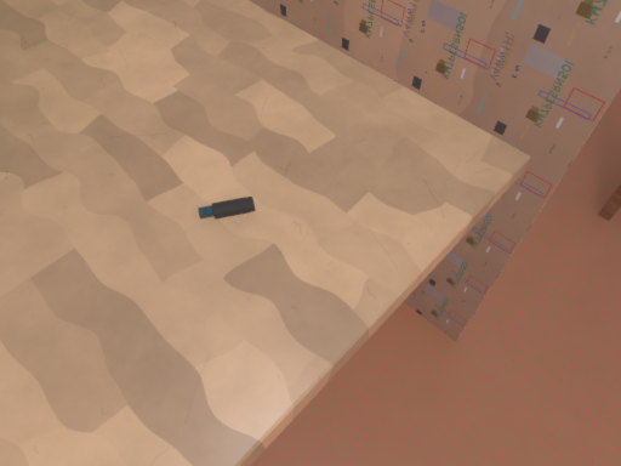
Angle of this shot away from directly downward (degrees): 36
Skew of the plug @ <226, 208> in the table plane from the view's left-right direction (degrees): 15
